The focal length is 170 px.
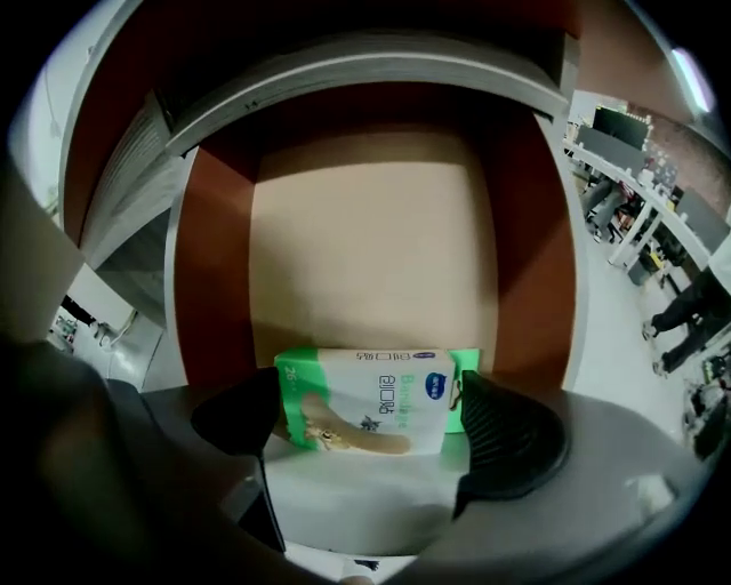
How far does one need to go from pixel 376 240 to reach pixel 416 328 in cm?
6.5

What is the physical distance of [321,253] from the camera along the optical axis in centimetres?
11.8

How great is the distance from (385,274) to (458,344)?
0.069m

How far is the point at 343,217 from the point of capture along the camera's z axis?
0.115 m

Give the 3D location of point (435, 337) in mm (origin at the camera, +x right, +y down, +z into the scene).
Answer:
(45, 33, 109)

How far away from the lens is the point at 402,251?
0.365 ft

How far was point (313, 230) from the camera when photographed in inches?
4.66

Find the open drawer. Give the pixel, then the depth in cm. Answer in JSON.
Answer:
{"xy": [377, 240], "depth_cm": 11.3}

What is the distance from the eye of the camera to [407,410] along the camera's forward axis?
9.1cm

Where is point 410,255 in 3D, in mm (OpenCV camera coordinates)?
(28, -22, 111)

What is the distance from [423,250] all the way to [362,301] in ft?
0.172

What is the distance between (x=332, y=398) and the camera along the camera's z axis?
9.3 cm

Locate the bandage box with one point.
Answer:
(377,387)

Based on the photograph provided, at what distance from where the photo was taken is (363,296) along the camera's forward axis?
11.5 centimetres

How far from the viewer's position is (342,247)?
116 millimetres

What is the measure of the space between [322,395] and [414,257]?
4.12 inches
